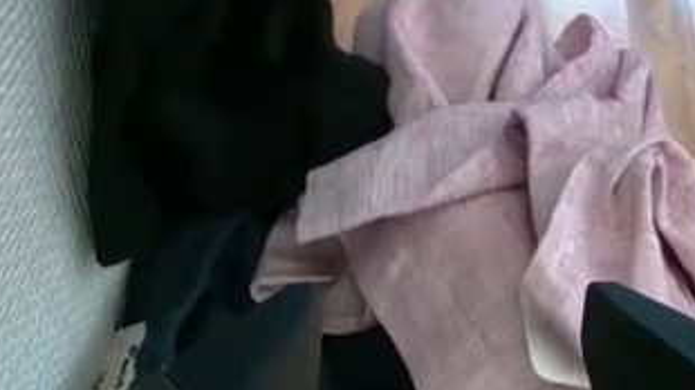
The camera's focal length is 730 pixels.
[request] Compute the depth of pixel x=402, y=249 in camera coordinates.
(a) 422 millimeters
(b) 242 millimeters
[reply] (b) 242 millimeters
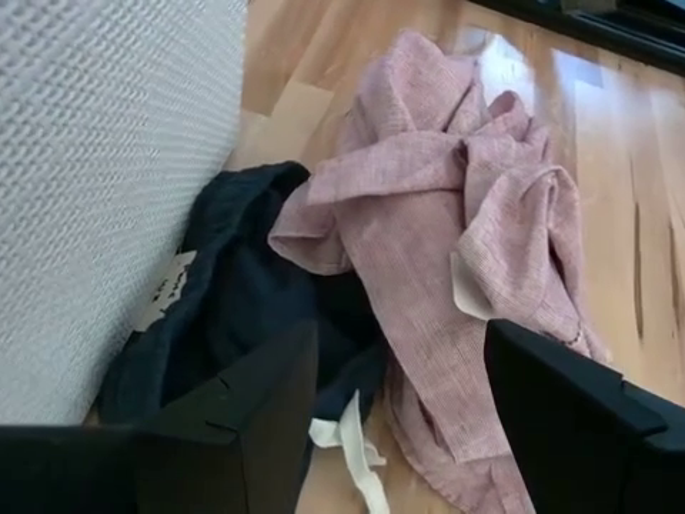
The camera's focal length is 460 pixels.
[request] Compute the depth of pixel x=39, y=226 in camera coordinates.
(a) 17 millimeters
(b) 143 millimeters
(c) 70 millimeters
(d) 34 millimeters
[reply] (b) 143 millimeters
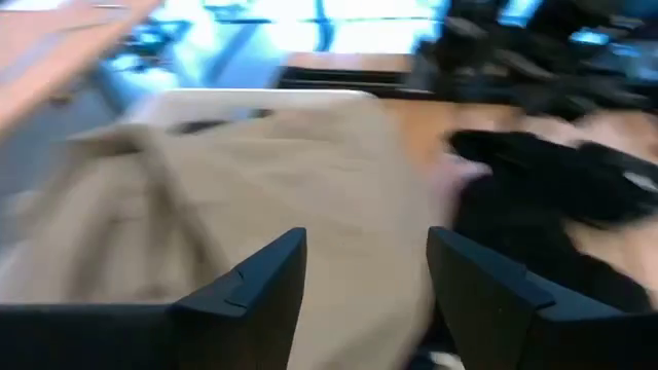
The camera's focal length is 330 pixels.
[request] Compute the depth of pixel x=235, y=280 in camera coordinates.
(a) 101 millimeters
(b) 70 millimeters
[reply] (b) 70 millimeters
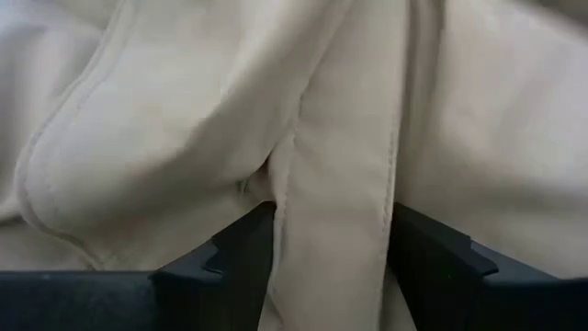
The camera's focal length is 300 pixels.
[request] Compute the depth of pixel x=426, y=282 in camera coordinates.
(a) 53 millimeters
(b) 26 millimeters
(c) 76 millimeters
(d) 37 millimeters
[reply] (c) 76 millimeters
